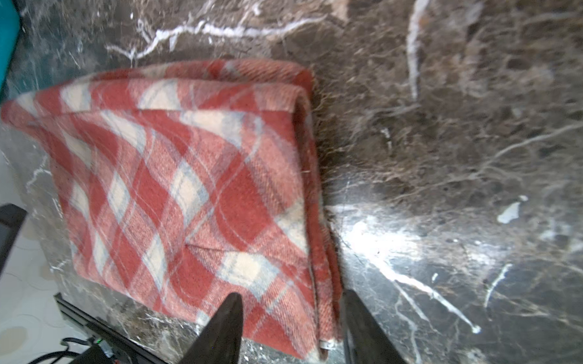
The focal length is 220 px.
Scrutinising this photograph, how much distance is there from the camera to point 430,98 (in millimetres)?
106

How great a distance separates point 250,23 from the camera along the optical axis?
0.140m

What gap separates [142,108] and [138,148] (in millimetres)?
76

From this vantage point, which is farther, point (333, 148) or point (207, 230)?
point (207, 230)

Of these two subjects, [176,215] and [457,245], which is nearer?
[457,245]

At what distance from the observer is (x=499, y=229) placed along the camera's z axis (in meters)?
0.107

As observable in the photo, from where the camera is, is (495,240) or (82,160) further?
(82,160)

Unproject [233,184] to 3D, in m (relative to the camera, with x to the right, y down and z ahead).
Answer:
(-0.039, 0.002, 0.148)

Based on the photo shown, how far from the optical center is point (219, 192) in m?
0.158

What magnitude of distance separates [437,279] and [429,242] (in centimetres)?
2.2

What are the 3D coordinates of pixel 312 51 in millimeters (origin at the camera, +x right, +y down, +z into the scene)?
(12, -71, 126)

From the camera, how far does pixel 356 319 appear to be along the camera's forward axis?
76 millimetres

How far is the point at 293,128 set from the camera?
0.104 metres

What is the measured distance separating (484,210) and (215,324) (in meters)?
0.129

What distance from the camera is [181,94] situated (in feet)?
0.426

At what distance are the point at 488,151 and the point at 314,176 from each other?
0.083m

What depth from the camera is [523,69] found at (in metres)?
0.089

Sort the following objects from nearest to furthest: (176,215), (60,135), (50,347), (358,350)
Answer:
(358,350) → (176,215) → (60,135) → (50,347)

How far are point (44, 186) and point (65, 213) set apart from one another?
0.496 feet

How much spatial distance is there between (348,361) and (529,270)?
0.099 m

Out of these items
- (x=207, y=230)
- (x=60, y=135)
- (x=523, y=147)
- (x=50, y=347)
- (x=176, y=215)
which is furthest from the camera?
(x=50, y=347)

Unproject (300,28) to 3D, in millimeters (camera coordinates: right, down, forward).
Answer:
(5, -84, 126)

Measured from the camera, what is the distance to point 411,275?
13.3 cm
